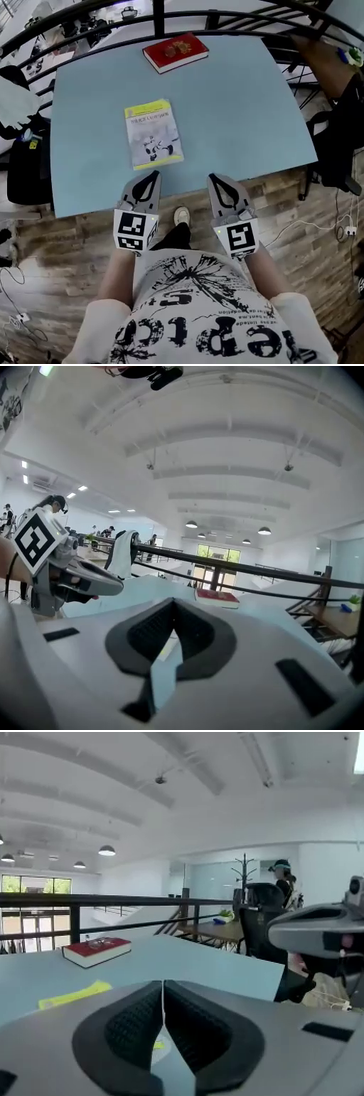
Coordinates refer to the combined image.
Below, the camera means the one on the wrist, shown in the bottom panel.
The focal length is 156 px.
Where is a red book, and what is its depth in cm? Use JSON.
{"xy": [96, 950], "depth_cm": 58.8}
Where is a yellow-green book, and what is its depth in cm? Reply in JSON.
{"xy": [72, 995], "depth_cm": 33.4}
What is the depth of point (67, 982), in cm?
42.1
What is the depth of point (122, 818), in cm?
448.5
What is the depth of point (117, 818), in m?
4.407
